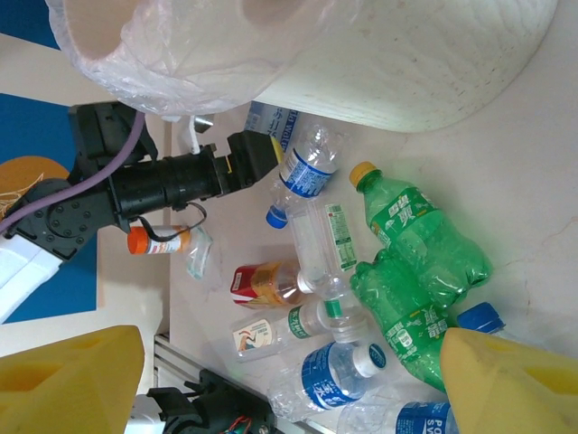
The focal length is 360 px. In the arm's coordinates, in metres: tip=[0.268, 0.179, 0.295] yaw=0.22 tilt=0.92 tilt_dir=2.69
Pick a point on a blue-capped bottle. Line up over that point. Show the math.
Blue-capped bottle: at (310, 163)
Spot straight below the gripper: (535, 272)
Gap right in the picture ~ -0.205 m
Gap up in the picture ~ 0.111 m
Picture right, in the arm's axes = (cos(yaw), sin(yaw)) = (cos(0.22), sin(0.22)) = (0.976, 0.218)
Picture up, in the arm's axes = (-sin(yaw), cos(yaw)) = (-0.218, 0.976)
Move = gap right * picture right + gap up * picture up = -0.205 * (0.976, 0.218) + 0.111 * (-0.218, 0.976) = (-0.224, 0.064) m
New position = tip + move = (0.268, 0.179) + (-0.224, 0.064) = (0.044, 0.243) m
Length of the move = sqrt((-0.224)**2 + 0.064**2) = 0.233 m
Lined up to begin with (within 0.02 m)? 0.233 >= 0.02, so no
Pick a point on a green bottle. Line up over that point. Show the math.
Green bottle: at (448, 262)
Spot straight below the gripper: (535, 272)
Gap right in the picture ~ -0.051 m
Gap up in the picture ~ 0.007 m
Picture right, in the arm's axes = (cos(yaw), sin(yaw)) = (cos(0.22), sin(0.22)) = (0.976, 0.218)
Picture up, in the arm's axes = (-sin(yaw), cos(yaw)) = (-0.218, 0.976)
Move = gap right * picture right + gap up * picture up = -0.051 * (0.976, 0.218) + 0.007 * (-0.218, 0.976) = (-0.051, -0.004) m
New position = tip + move = (0.268, 0.179) + (-0.051, -0.004) = (0.217, 0.175) m
Length of the move = sqrt((-0.051)**2 + (-0.004)**2) = 0.051 m
Lined up to begin with (within 0.02 m)? 0.051 >= 0.02, so no
